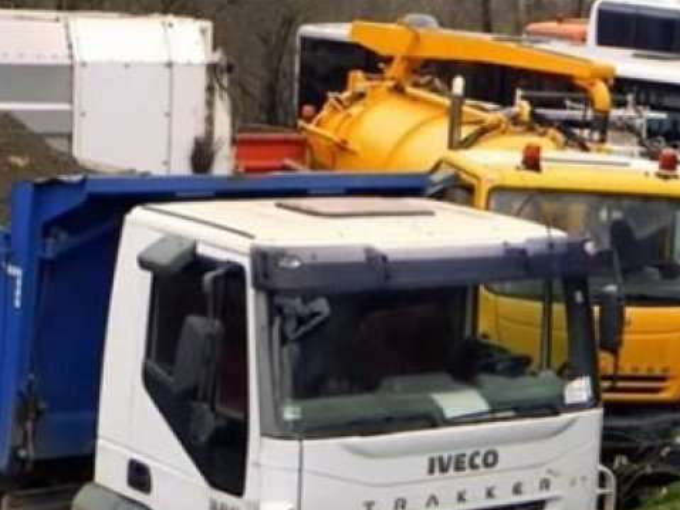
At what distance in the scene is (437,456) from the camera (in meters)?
7.35

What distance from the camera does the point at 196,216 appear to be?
774 centimetres

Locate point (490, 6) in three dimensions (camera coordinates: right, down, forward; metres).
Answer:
(3.46, -5.71, 44.69)

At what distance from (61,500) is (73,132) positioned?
6474mm

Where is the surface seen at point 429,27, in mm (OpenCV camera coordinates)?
(900, -2286, 19557)

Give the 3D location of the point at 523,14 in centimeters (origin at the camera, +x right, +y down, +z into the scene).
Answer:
(470, -616, 4990)

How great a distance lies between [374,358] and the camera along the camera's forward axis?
7.42m

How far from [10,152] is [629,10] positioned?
21879mm

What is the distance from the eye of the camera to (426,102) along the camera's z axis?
1799cm

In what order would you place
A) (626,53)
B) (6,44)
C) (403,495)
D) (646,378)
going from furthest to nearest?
(626,53) > (6,44) > (646,378) > (403,495)

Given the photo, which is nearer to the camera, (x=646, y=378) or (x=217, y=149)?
(x=646, y=378)

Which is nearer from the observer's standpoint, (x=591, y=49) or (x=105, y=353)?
(x=105, y=353)

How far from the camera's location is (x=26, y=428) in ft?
26.8

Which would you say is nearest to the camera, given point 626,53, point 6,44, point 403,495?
point 403,495

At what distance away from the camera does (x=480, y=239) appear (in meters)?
7.72

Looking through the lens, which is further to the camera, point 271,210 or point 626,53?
point 626,53

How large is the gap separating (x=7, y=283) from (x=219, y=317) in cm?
139

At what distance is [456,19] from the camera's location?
45.5m

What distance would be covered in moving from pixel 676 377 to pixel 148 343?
4735mm

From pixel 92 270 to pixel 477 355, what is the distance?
1.71m

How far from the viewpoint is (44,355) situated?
8223mm

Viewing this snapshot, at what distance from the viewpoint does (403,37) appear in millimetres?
18894

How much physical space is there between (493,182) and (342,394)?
4.04 m
